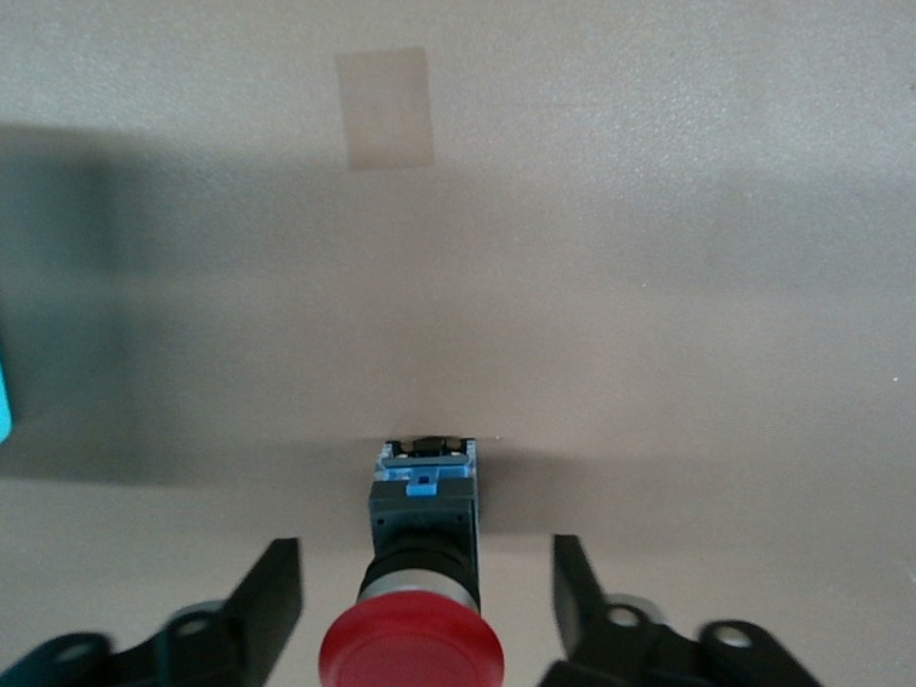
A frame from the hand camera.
### The red button near (412, 651) within 100 millimetres of the fingers' ends?
yes

